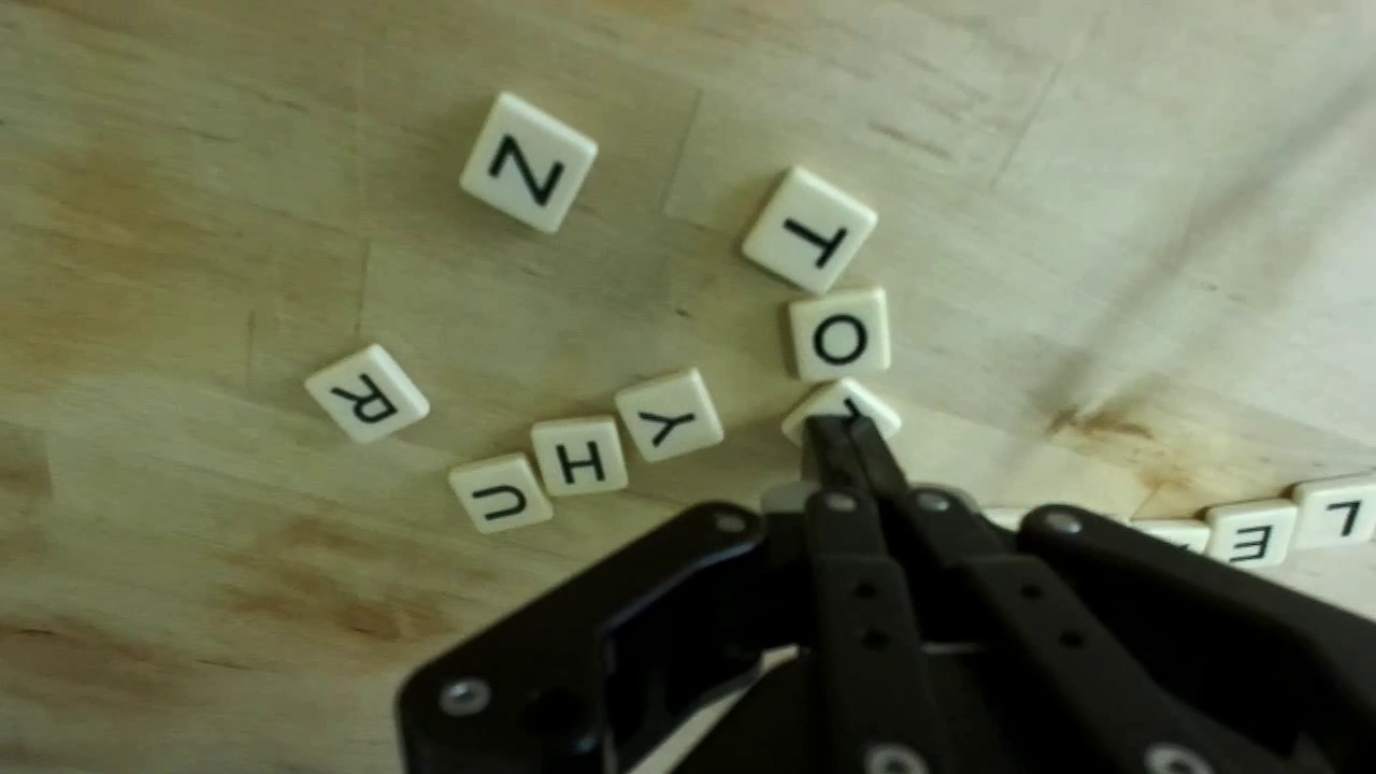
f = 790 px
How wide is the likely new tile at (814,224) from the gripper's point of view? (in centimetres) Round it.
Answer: 2
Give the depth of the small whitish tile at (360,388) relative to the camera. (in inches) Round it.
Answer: 6
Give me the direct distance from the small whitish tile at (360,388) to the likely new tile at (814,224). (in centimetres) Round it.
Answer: 10
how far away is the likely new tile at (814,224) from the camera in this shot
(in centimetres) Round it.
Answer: 14
